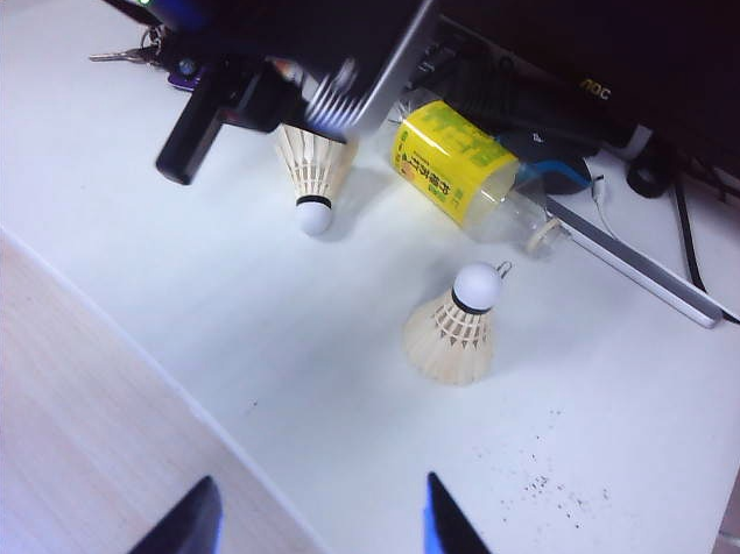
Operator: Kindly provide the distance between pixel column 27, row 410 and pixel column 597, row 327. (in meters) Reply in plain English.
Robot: A string stretched from pixel column 27, row 410 to pixel column 597, row 327 would measure 0.397 m.
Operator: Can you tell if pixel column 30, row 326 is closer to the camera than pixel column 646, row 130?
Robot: yes
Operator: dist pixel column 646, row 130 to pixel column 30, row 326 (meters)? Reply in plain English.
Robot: Going straight from pixel column 646, row 130 to pixel column 30, row 326 covers 0.512 m.
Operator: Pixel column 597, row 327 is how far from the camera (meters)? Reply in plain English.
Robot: The photo places pixel column 597, row 327 at a depth of 0.386 m.
